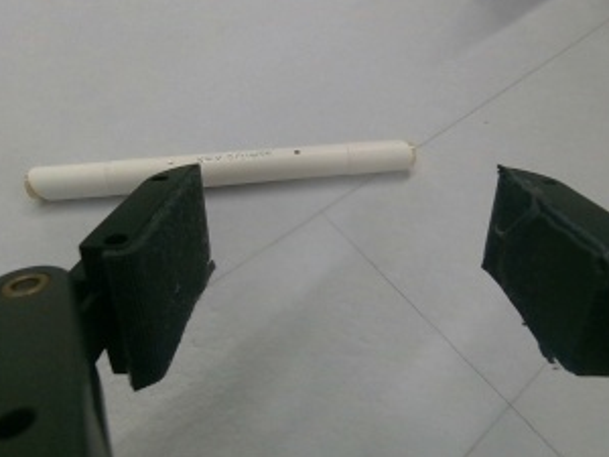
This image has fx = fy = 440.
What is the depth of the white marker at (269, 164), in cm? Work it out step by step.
Physical size ≈ 14.5 cm
Opposite edges: (27, 186), (415, 152)
Size in the image = sqrt((415 - 27)^2 + (186 - 152)^2) = 389 px
Distance = focal length * physical size / size in the image = 440 * 14.5 / 389 = 16.4 cm
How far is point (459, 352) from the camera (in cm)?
14.6
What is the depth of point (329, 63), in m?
0.21
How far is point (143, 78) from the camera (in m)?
0.20
